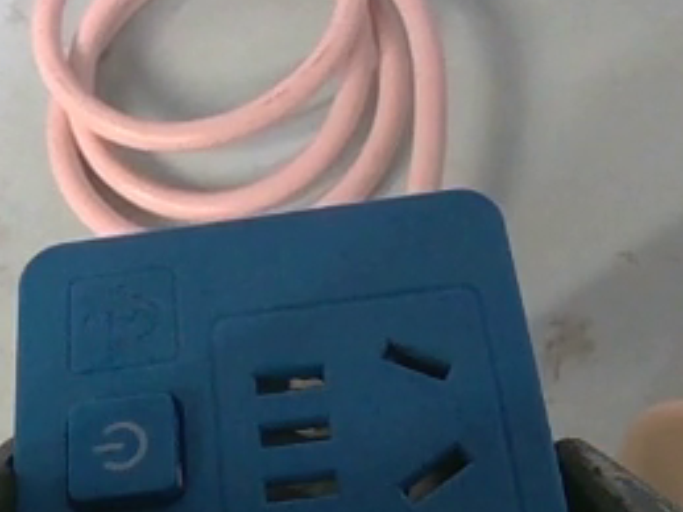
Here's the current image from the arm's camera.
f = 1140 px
The depth of the spot at (597, 415) is 23.8 cm.
Comparing how far the spot at (668, 452) and the spot at (410, 51) are from the camera, the farther is the spot at (410, 51).
The distance from the spot at (410, 51) to the spot at (668, 452) is 13.0 cm.
The spot at (233, 193) sits deeper in the scene than the spot at (125, 296), by 13.3 cm.
From the look of it, the spot at (143, 249) is 13.5 cm from the camera.
The distance separating the spot at (233, 193) and the spot at (597, 415) is roughly 9.6 cm.
The spot at (188, 505) appears at a camera distance of 11.8 cm.
The distance of the spot at (188, 505) from the spot at (143, 249) is about 3.3 cm.
